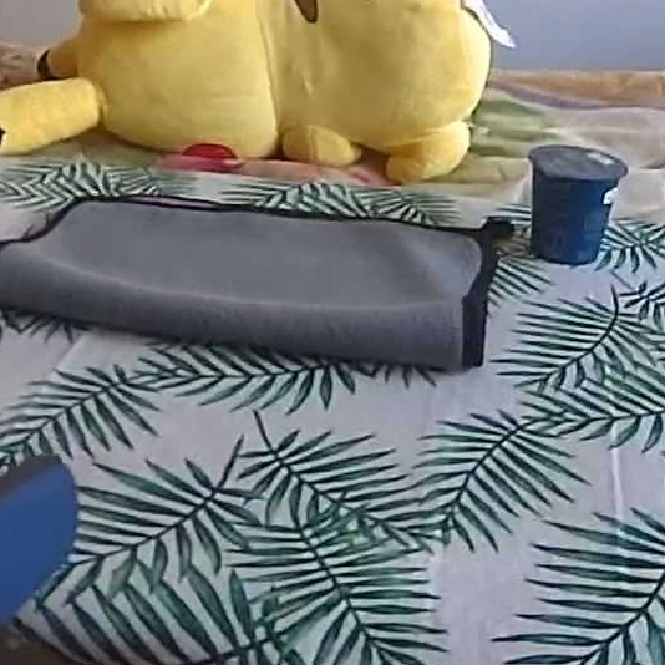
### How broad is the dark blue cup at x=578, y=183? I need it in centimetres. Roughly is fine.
5 centimetres

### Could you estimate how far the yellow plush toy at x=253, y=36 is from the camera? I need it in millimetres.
781 millimetres

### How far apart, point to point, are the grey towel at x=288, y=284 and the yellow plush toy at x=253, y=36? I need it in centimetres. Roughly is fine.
33 centimetres

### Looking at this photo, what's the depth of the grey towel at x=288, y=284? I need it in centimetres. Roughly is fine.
52 centimetres

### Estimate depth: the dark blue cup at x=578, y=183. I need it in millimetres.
579 millimetres

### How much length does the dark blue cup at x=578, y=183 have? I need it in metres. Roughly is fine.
0.08 metres

